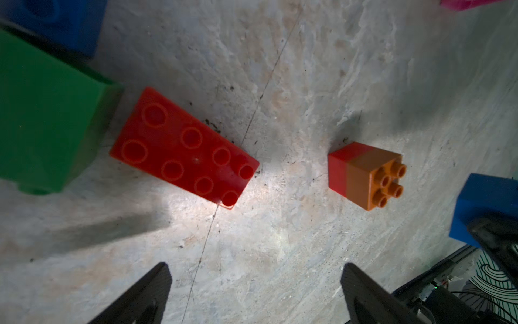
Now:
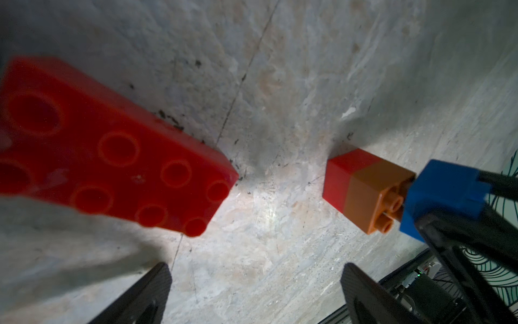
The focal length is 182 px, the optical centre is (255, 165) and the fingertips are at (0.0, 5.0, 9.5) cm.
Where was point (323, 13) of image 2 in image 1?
[315, 52]
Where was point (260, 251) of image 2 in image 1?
[274, 240]
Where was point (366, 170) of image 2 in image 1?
[360, 158]
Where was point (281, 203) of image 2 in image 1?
[291, 196]
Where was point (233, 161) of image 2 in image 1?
[253, 157]
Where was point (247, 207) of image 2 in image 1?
[264, 197]
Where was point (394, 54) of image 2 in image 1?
[374, 76]
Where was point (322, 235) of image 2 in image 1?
[329, 231]
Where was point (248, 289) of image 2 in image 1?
[265, 278]
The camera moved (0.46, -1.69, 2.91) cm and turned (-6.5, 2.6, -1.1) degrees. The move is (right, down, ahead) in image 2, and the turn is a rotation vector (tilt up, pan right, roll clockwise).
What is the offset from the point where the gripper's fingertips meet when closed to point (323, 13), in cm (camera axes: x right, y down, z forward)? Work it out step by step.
Same point in image 1: (315, 52)
Lens distortion: small, but non-square pixels can throw off triangulation
Estimated depth ≈ 8.2 cm
Right of the camera ≈ 3.1 cm
Down from the camera ≈ -6.4 cm
Offset = (right, down, depth) − fingertips = (3.1, -6.4, 8.2) − (0.0, 5.0, 9.5) = (3.1, -11.4, -1.3) cm
Is that point where the fingertips would close? no
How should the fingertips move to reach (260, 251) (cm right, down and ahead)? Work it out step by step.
Same point in image 1: (274, 240)
Lens distortion: small
With the camera's turn undone = (274, 240) rotated by (6.5, -2.6, 1.1) degrees = (264, 217)
Shift in y = 217 − 251 = -34 px
Pixels from centre = 217 − 165 = 52 px
Depth = (focal length × move down − pixels from centre × move ahead) / shift = (182 × (-1.69) − 52 × 2.91) / (-34) = (-307.58 − 151.32) / (-34) = -458.9 / (-34) = 13.5 cm
Right of the camera ≈ 0.4 cm
Down from the camera ≈ 6.0 cm
Offset = (right, down, depth) − fingertips = (0.4, 6.0, 13.5) − (0.0, 5.0, 9.5) = (0.4, 1.0, 4.0) cm
Is that point where the fingertips would close? no
